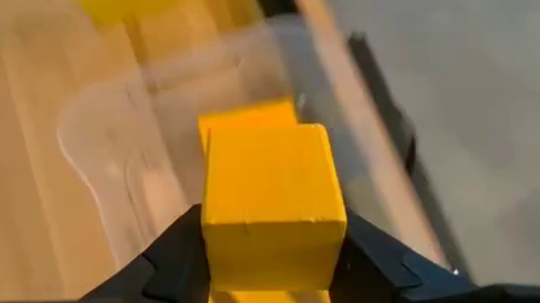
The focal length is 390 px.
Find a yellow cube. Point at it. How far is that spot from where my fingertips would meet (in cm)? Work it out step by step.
Where the fingertips would meet: at (262, 219), depth ≈ 10.9 cm
Yellow cube: at (274, 211), depth ≈ 8.1 cm
Ahead = object depth - fingertip depth = 8.1 - 10.9 = -2.8 cm
Right of the fingertips ≈ 0.0 cm
Down from the fingertips ≈ -0.6 cm
Straight-line distance = √(ahead² + right² + down²) = √((-2.8)² + 0.0² + (-0.6)²) = 2.9 cm
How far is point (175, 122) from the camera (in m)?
0.27
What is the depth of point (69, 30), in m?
0.28
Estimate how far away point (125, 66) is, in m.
0.28
